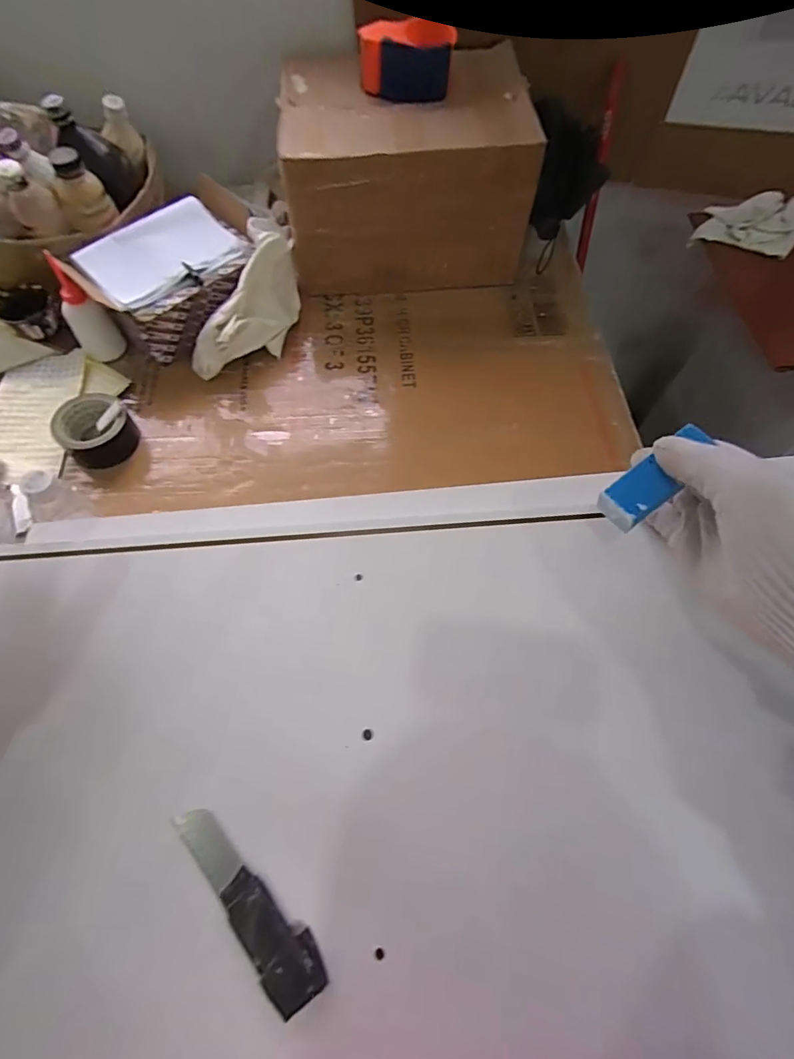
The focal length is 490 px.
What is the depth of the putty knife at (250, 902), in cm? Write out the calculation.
Opposite edges: (194, 809), (304, 1008)
True size across the line of sight: about 10.9 cm
Size in the image = sqrt((304 - 194)^2 + (1008 - 809)^2) = 227 px
Distance = focal length * true size / size in the image = 490 * 10.9 / 227 = 23.5 cm
